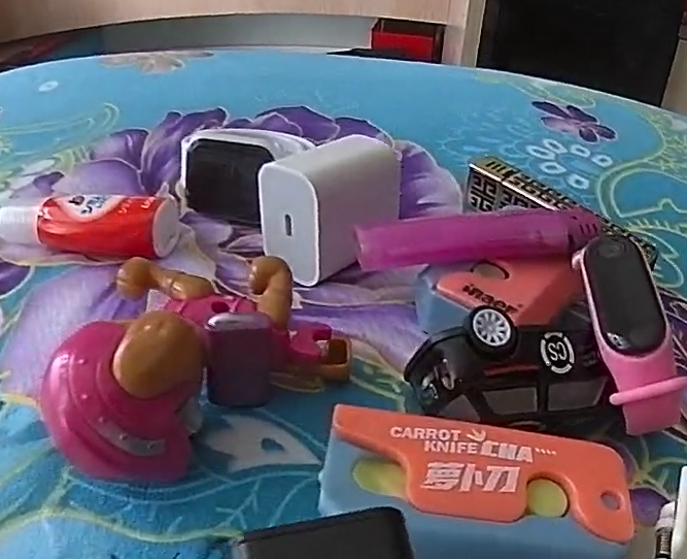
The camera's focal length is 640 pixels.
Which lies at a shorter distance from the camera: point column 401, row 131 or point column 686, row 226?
Point column 686, row 226 is nearer.
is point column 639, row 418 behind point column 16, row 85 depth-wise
Nope
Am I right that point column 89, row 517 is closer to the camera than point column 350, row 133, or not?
Yep
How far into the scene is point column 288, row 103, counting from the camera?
About 33.6 cm.
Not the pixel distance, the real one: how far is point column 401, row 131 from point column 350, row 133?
Best guess: 2.5 cm.
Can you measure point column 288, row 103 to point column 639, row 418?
Best guess: 25.1 cm.
